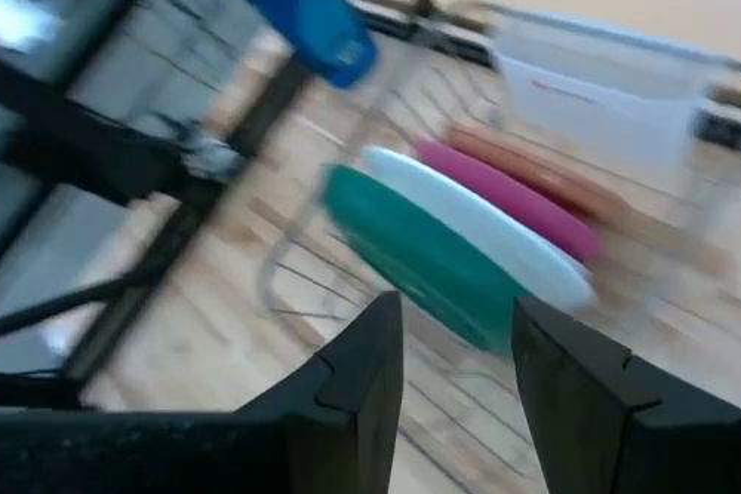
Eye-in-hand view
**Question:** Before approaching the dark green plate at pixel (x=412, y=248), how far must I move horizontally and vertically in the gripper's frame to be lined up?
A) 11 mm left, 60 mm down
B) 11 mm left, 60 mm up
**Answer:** A

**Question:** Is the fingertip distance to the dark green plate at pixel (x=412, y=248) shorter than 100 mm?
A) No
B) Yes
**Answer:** A

